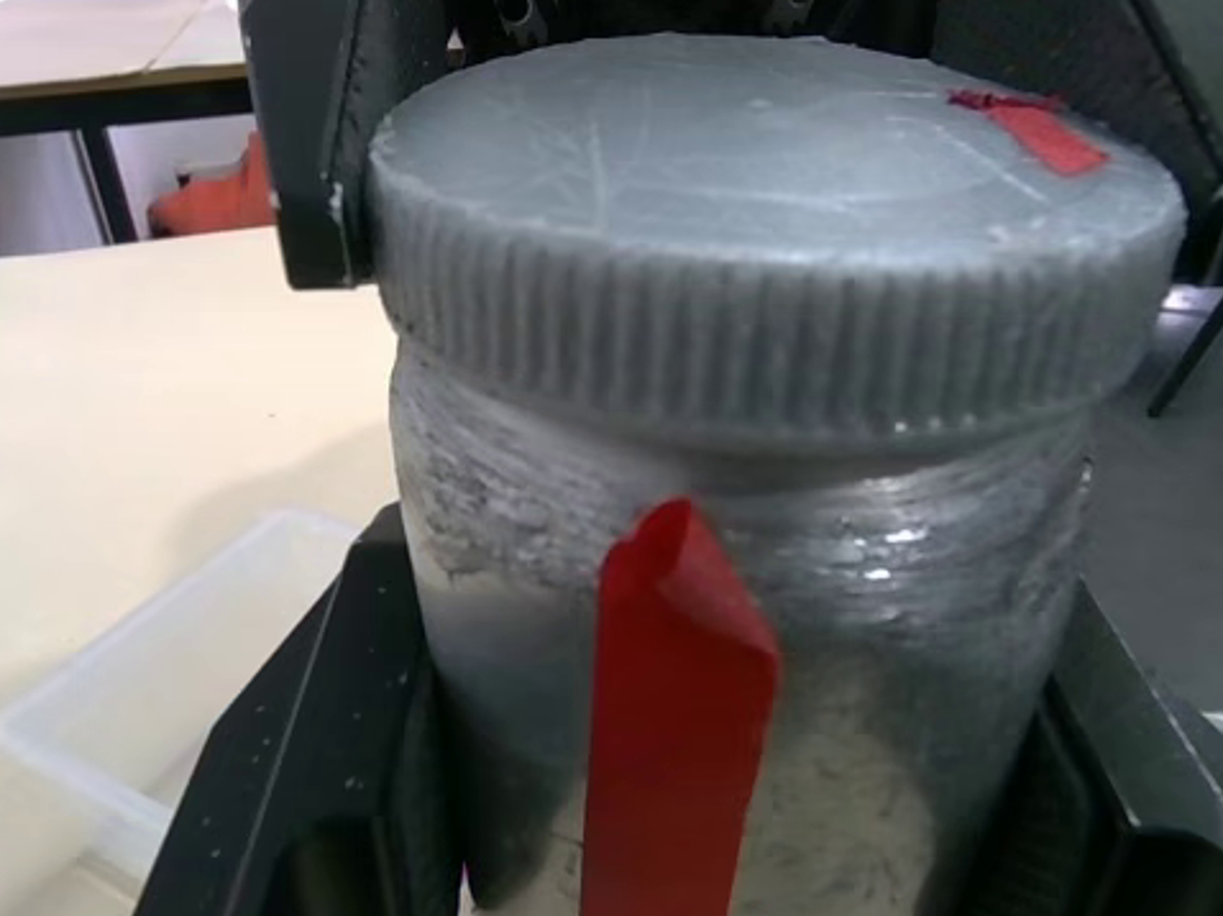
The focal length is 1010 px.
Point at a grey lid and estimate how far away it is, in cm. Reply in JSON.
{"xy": [720, 313], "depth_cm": 5.2}
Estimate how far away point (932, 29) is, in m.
0.095
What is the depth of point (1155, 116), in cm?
6.4
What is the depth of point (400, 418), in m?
0.064
